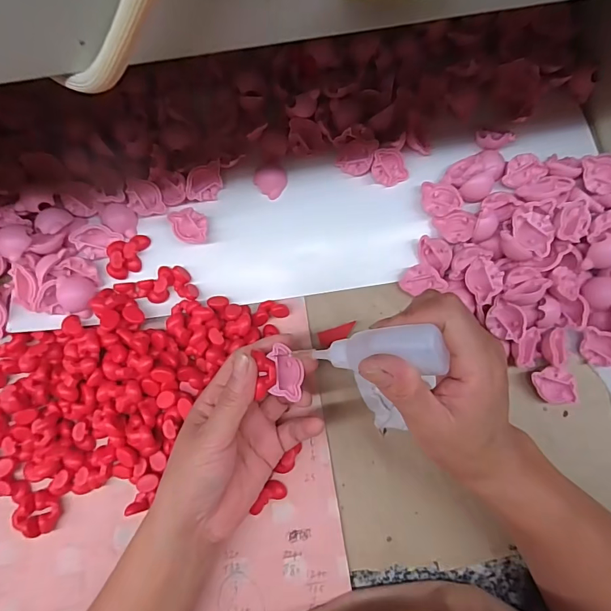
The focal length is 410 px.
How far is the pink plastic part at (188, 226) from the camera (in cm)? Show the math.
Opposite edges: (169, 221), (208, 221)
Actual size ≈ 3.3 cm
Size in the image = 208 − 169 = 39 px
Depth = focal length × actual size / size in the image = 410 × 3.3 / 39 = 34.7 cm
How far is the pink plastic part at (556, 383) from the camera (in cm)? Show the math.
Opposite edges: (531, 383), (575, 383)
Actual size ≈ 3.5 cm
Size in the image = 575 − 531 = 44 px
Depth = focal length × actual size / size in the image = 410 × 3.5 / 44 = 32.6 cm
